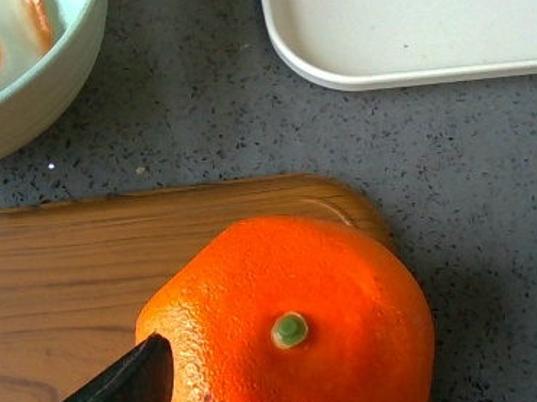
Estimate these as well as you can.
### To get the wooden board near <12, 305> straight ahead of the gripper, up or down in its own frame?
down

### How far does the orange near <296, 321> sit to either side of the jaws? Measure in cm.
left: 2.0 centimetres

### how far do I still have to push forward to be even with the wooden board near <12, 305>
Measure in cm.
around 6.3 centimetres

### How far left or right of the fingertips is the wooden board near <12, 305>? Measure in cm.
left: 11.1 centimetres

